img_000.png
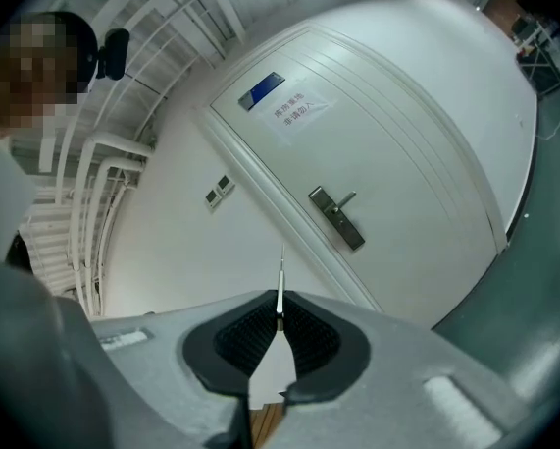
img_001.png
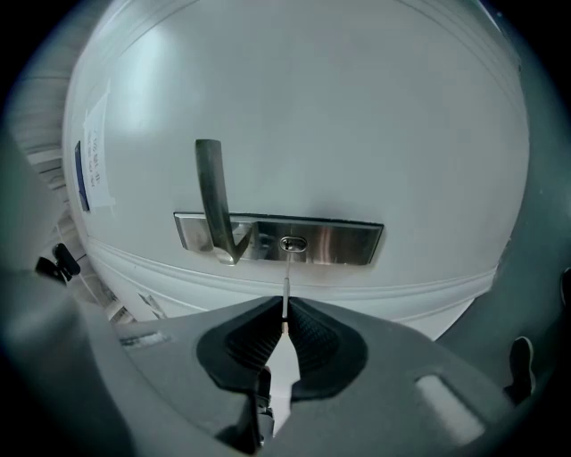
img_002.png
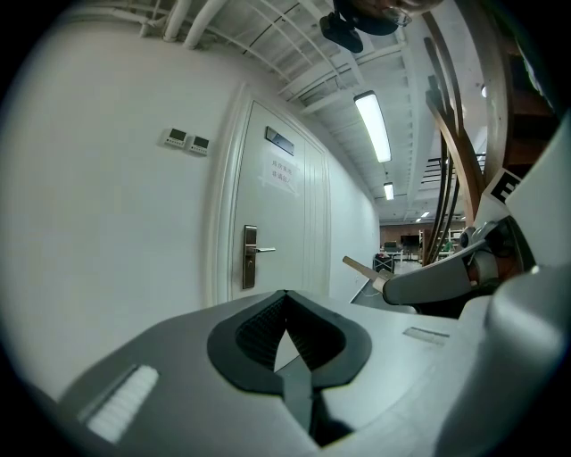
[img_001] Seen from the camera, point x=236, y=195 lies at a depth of 0.158m.
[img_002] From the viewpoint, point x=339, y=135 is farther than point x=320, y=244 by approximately 0.432m.
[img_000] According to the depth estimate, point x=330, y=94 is 0.560m from the camera.
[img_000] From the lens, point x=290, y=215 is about 0.666m away.
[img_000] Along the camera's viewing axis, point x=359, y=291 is 0.629m out.
